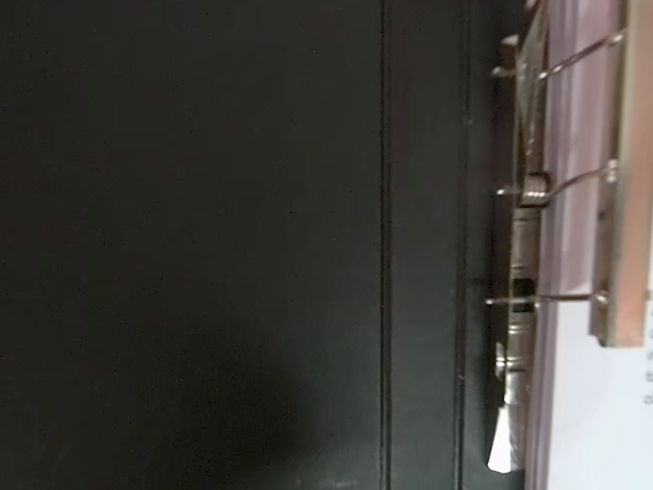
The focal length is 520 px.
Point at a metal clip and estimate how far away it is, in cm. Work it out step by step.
Location: (629, 160)
Edges: (510, 220), (652, 226)
Apparent span = √((652 − 510)² + (226 − 220)²) = 142 px
True span ≈ 3.0 cm
Depth = focal length × true span ÷ apparent span = 520 × 3.0 ÷ 142 = 11.0 cm
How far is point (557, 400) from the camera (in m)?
0.135
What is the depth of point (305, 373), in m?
0.122
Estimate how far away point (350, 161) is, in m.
0.117
